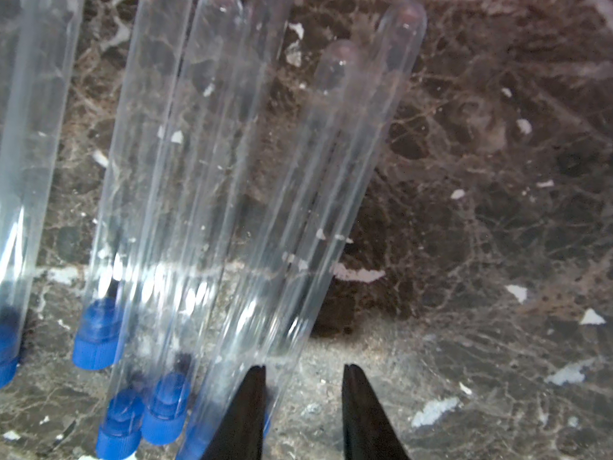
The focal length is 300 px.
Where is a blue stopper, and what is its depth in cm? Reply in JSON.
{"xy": [117, 443], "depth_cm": 11.4}
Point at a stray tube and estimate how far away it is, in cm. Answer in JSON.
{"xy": [274, 311], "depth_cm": 11.6}
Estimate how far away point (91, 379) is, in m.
0.127
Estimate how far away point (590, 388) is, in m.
0.114
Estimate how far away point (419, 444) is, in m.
0.122
